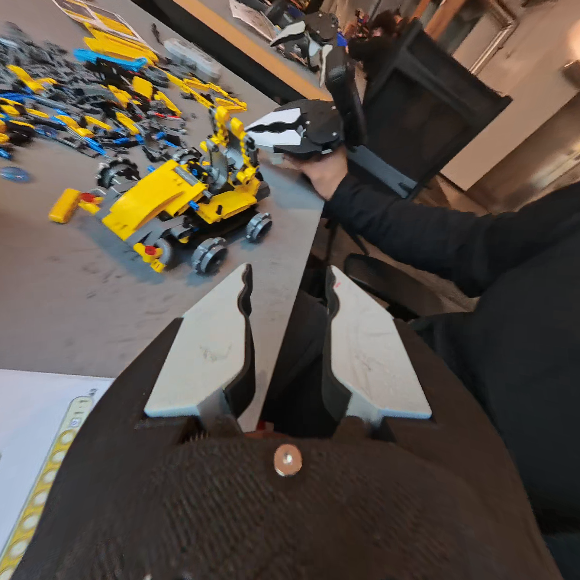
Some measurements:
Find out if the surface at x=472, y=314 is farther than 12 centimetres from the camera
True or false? True.
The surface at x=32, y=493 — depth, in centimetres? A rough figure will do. 11 centimetres.
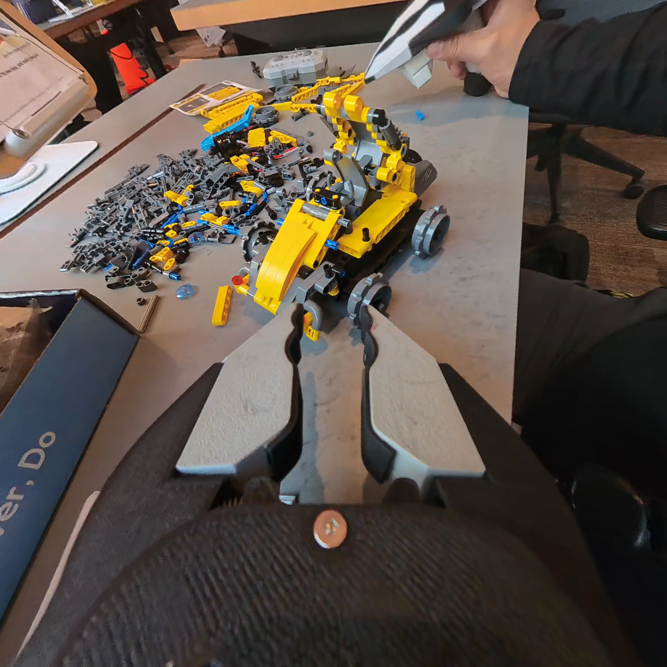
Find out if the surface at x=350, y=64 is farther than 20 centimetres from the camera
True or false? True.
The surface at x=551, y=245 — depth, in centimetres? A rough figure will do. 51 centimetres.
